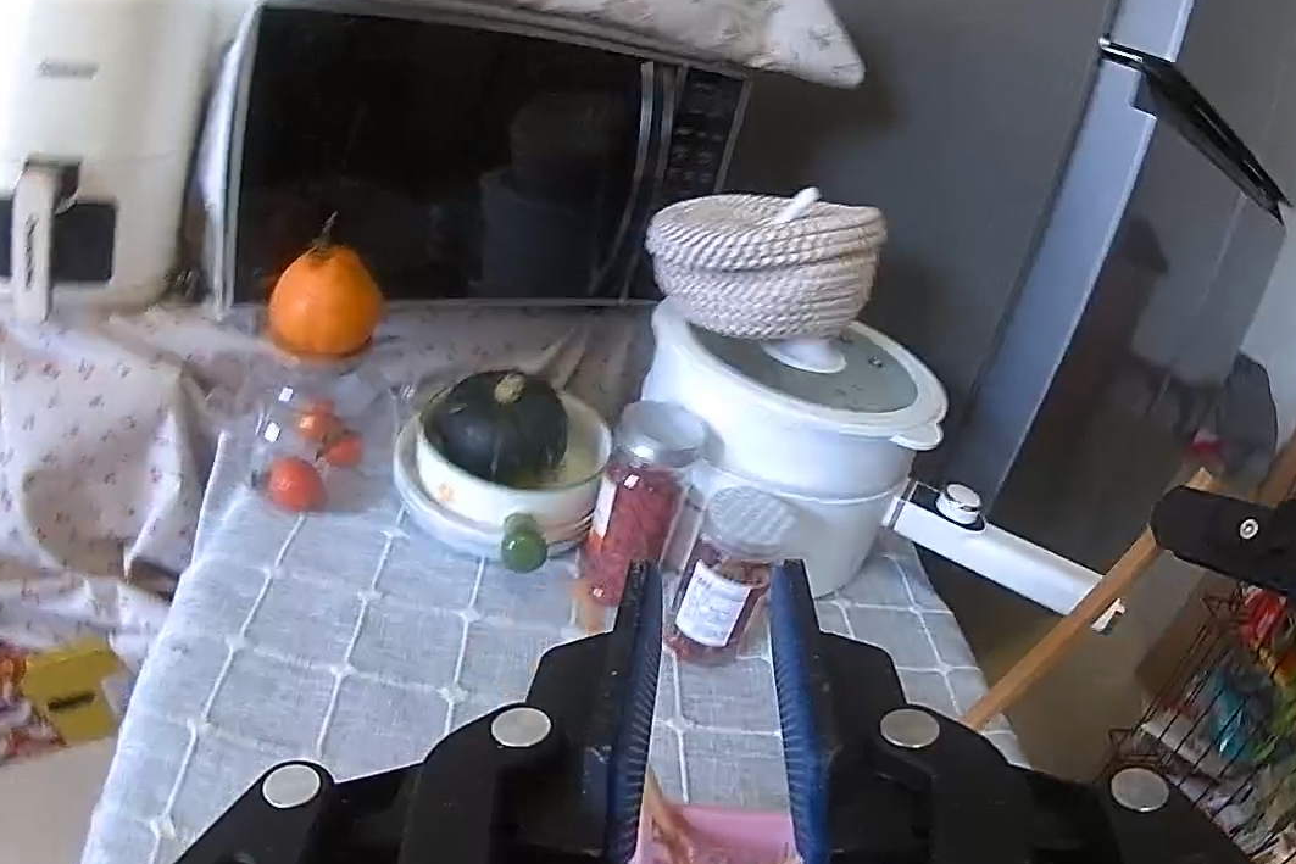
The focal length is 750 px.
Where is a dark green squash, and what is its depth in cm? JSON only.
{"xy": [494, 425], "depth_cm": 53.5}
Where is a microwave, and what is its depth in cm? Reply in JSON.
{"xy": [488, 151], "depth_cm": 58.1}
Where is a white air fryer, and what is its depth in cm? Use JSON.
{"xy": [101, 173], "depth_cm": 43.0}
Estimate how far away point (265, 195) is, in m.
0.484
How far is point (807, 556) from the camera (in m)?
0.559
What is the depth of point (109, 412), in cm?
46.5
